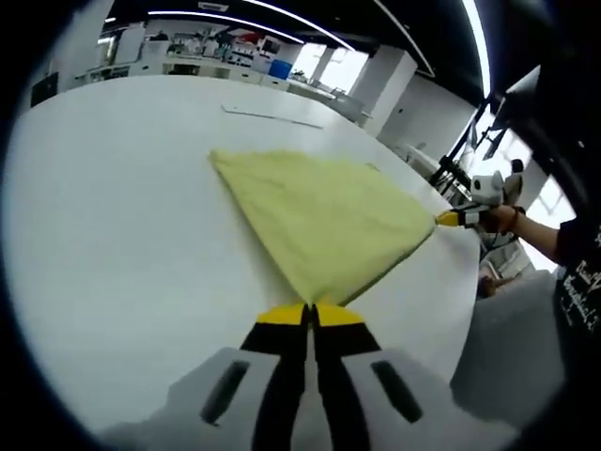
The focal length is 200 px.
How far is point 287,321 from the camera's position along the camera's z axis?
91 millimetres

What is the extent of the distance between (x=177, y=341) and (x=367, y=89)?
186.77 inches

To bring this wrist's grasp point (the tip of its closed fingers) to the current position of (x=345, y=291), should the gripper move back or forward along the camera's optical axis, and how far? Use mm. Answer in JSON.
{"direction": "forward", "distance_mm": 26}

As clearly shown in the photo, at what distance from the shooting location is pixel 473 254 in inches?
15.38

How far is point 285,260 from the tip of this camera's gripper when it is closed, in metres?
0.036

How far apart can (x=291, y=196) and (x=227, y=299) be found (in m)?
0.129

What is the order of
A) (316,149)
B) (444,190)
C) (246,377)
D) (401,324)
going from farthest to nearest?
(444,190) → (316,149) → (401,324) → (246,377)

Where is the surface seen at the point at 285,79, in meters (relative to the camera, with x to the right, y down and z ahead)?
(-0.297, -1.831, 2.055)

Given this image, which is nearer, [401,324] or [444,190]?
[401,324]

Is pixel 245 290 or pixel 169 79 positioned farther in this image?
pixel 169 79

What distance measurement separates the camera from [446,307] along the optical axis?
0.636 feet

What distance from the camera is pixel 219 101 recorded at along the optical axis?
408mm

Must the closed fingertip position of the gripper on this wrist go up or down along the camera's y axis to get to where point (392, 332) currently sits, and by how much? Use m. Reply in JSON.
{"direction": "down", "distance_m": 0.047}

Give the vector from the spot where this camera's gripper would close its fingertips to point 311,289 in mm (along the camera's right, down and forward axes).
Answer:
(5, 0, 15)

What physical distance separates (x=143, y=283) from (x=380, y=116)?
4.663 m

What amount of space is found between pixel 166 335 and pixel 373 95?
15.028ft

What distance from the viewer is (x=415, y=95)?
141.42 inches

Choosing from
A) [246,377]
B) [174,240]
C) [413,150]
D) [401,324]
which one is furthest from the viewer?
[413,150]

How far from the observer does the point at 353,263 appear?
0.570 ft

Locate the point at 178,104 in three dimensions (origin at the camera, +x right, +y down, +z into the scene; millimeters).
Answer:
(-293, -265, 317)

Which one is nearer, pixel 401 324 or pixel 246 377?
pixel 246 377

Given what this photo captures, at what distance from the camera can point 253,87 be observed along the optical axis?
70.2cm

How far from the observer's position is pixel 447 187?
159.1 cm

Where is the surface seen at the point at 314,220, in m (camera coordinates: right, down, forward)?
(0.006, -0.001, 0.197)

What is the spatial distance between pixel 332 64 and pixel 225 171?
235.39 inches

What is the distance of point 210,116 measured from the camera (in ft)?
1.056

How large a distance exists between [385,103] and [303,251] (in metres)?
4.534
